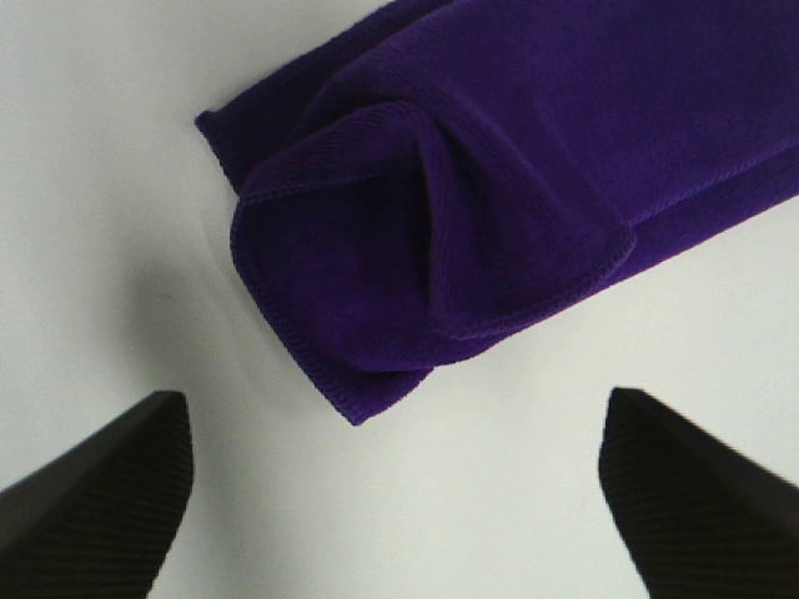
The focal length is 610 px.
fingertip distance (the towel seen at (467, 165)): 96 mm
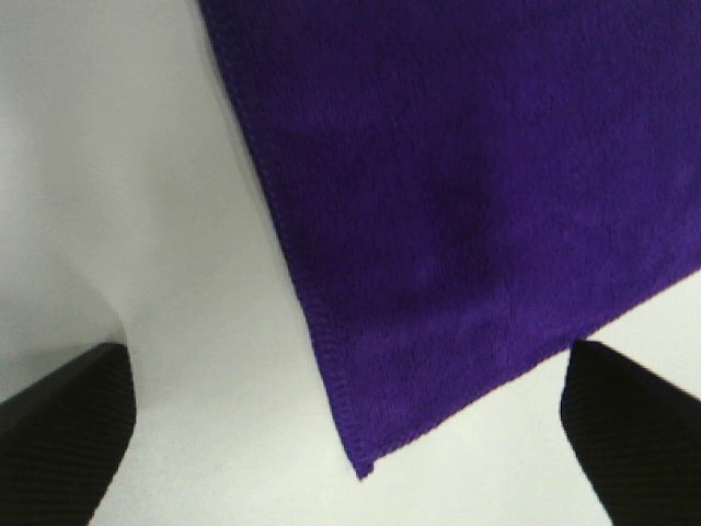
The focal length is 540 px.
fingertip distance (the cloth seen at (478, 167)): 66 mm
